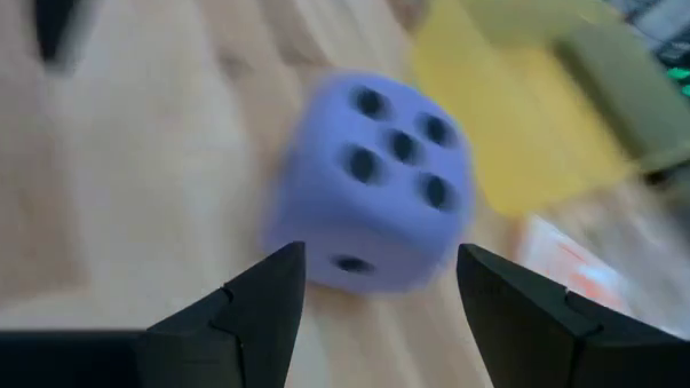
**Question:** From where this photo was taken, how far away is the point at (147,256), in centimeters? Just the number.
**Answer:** 17.0

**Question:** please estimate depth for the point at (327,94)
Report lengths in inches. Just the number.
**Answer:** 6.0

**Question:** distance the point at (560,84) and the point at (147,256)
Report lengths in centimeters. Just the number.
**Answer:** 43.4

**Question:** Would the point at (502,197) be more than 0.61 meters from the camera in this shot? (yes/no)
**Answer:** No

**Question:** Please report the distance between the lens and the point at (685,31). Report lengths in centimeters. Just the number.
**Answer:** 226.8

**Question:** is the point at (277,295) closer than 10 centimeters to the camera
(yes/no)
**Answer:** Yes

